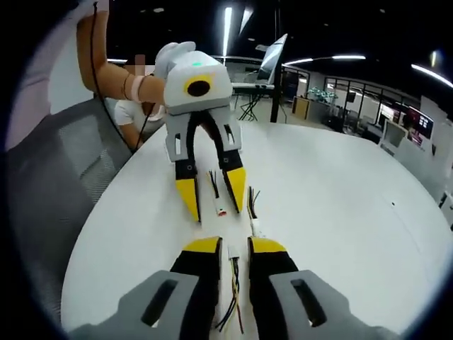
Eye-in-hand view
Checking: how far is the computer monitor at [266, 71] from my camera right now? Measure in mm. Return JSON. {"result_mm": 532}
